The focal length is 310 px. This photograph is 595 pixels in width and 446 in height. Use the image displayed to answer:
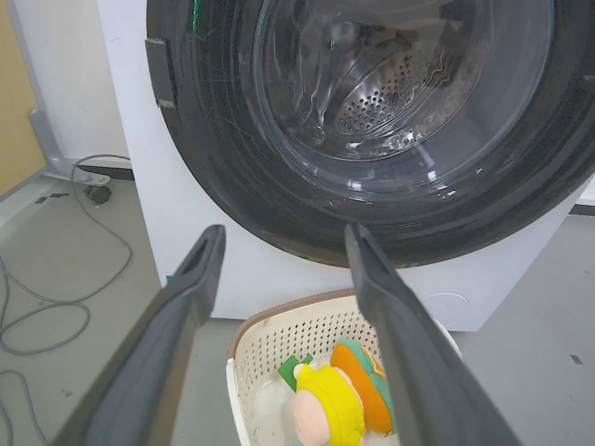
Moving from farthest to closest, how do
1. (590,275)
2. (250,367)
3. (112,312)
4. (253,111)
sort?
(590,275), (112,312), (250,367), (253,111)

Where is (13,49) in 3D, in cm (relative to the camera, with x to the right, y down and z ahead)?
(-73.4, -44.9, 71.9)

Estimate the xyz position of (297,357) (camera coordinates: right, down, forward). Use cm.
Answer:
(-0.1, 23.9, 53.9)

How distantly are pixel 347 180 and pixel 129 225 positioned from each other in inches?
26.68

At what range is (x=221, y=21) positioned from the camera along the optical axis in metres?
0.281

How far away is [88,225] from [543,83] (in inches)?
39.07

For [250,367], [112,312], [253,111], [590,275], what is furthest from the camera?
[590,275]

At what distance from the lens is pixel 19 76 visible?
0.747m

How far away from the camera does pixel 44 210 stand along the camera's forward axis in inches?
33.73

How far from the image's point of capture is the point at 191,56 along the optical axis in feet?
0.940

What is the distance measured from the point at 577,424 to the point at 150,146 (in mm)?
818

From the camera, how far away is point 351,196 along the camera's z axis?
0.406 metres

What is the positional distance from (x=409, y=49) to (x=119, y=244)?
775 millimetres

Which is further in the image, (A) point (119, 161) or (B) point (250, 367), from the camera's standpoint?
(A) point (119, 161)

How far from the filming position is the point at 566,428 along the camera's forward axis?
0.501 m

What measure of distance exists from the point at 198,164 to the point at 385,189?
0.245 meters

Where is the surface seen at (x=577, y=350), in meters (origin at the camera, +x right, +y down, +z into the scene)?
(0.593, 0.270, 0.626)

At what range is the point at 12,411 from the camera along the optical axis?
0.455 m

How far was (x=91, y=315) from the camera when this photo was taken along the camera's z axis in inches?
23.78

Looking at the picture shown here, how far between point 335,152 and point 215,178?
0.546ft

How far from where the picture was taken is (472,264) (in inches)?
19.28

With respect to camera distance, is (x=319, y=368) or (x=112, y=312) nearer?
(x=319, y=368)

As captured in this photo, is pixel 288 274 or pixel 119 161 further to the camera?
pixel 119 161
